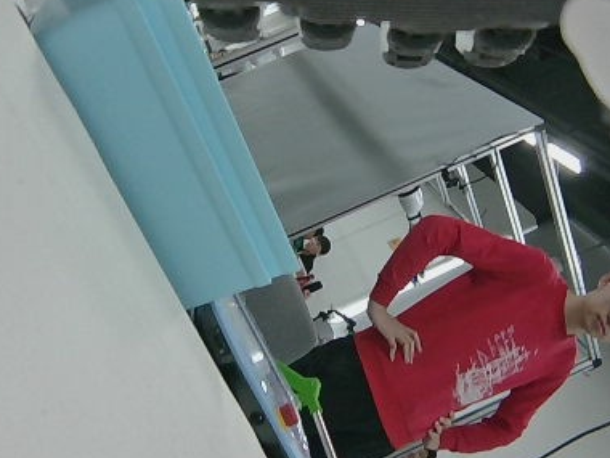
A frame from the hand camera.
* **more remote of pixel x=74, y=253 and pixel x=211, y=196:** pixel x=211, y=196
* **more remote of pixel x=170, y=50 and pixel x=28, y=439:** pixel x=170, y=50
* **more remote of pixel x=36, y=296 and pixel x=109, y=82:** pixel x=109, y=82
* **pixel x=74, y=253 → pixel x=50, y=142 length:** 7 cm
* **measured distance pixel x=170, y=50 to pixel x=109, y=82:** 4 cm
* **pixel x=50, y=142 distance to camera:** 40 cm
